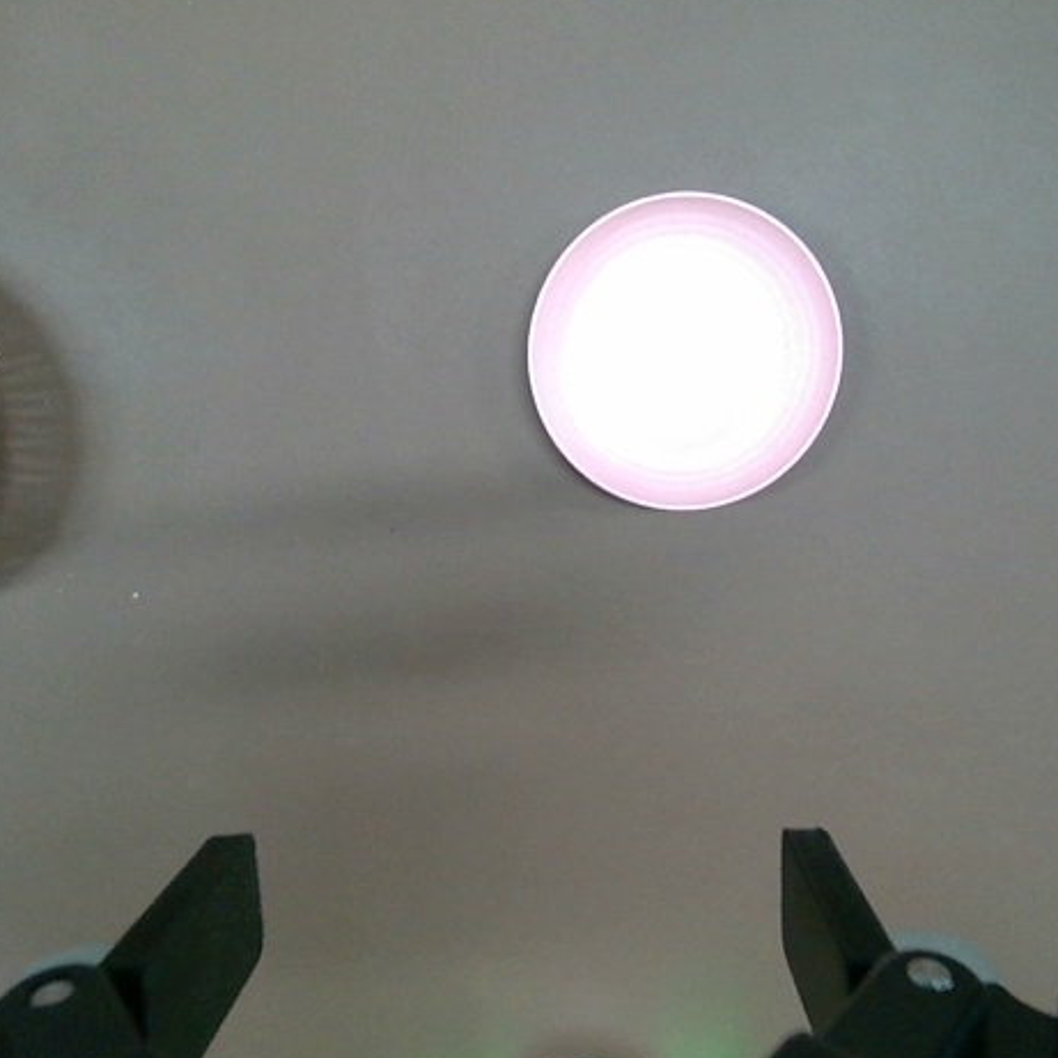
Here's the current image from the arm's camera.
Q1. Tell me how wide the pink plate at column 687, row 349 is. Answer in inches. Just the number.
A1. 7.8

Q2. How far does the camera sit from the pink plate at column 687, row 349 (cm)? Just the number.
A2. 56.9

